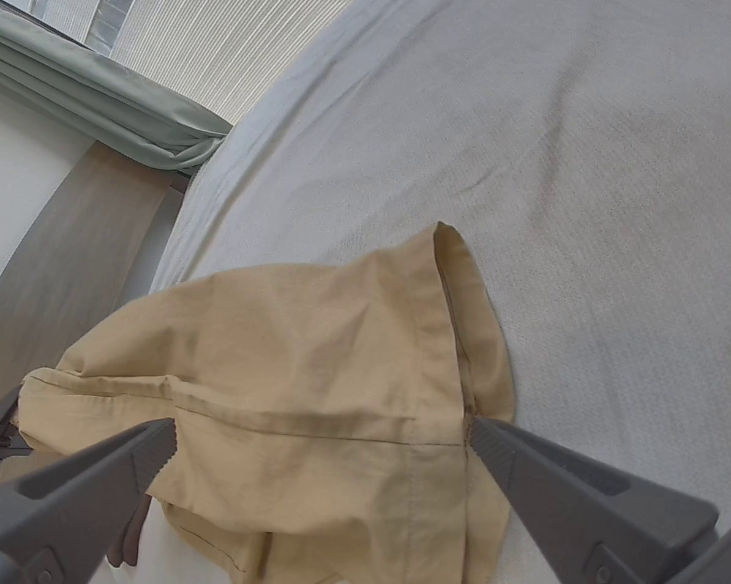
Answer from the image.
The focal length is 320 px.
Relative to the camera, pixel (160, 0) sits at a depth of 28 inches.
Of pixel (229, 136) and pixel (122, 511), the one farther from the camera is pixel (229, 136).
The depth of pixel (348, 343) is 7 inches.
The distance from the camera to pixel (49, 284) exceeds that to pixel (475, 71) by 18 inches.
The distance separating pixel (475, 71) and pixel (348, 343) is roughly 10 inches.
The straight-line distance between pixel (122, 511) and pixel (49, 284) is 44 inches.
